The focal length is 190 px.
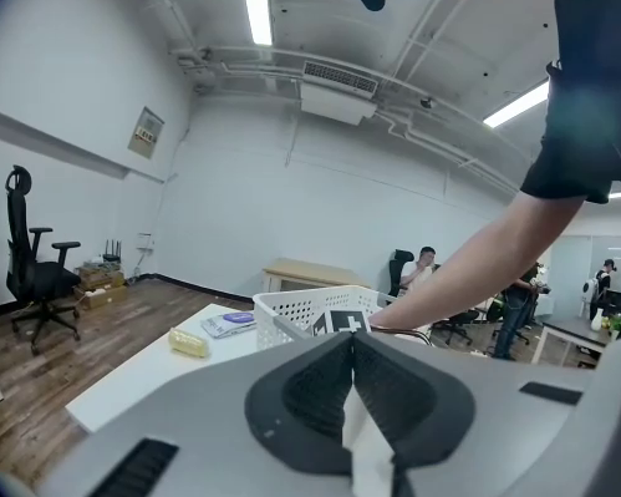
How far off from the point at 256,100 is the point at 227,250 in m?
2.376

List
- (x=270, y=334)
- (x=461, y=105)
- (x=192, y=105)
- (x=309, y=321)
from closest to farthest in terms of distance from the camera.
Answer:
1. (x=270, y=334)
2. (x=309, y=321)
3. (x=461, y=105)
4. (x=192, y=105)

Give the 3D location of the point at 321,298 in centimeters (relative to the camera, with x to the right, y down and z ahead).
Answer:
(2.6, 12.3, 45.6)

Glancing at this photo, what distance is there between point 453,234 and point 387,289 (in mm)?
1543

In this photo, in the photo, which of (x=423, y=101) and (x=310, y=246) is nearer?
(x=423, y=101)

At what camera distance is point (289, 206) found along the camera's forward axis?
2.629 m

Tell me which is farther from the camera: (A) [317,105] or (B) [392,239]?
(B) [392,239]

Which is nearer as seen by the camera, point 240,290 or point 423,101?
point 423,101

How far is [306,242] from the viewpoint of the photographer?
104.49 inches

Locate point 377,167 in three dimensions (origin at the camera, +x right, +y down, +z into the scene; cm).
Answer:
(99.8, -125.2, 260.1)

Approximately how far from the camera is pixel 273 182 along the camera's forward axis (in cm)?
261.1

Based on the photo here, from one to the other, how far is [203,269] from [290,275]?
170.5 cm

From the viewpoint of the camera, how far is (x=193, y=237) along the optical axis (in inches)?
103.50

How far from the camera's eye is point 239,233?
8.665 ft

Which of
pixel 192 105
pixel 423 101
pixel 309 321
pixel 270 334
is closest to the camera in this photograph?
pixel 270 334

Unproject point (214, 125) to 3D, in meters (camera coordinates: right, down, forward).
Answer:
(-1.567, -1.879, 2.550)

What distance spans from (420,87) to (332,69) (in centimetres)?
147.0

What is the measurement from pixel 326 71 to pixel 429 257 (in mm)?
2574

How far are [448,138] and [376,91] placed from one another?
1.550 meters

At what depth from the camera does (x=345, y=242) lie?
2653 millimetres

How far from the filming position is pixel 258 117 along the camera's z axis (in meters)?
2.555

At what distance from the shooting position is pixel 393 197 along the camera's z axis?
2.621 metres

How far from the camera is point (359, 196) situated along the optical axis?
2622 mm
